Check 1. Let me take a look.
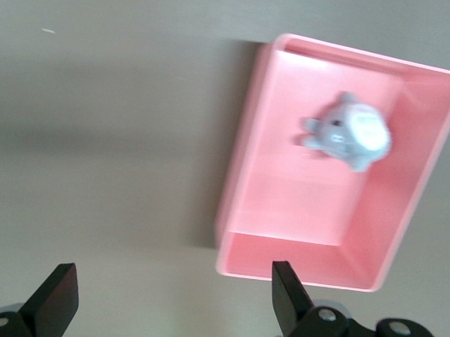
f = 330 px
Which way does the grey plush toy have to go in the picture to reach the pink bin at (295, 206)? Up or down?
down

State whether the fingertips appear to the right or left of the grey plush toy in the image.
left

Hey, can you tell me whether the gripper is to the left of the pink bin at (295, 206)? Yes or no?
yes

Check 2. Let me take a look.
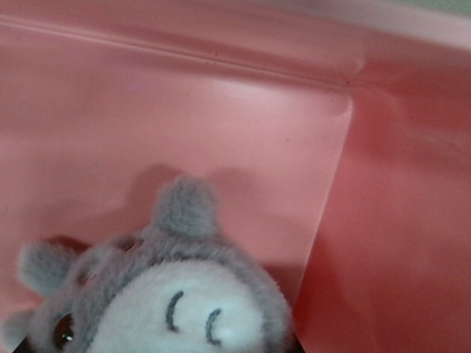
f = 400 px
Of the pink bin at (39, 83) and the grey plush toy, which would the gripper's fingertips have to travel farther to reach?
the pink bin

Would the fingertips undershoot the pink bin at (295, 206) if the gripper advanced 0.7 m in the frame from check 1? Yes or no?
no

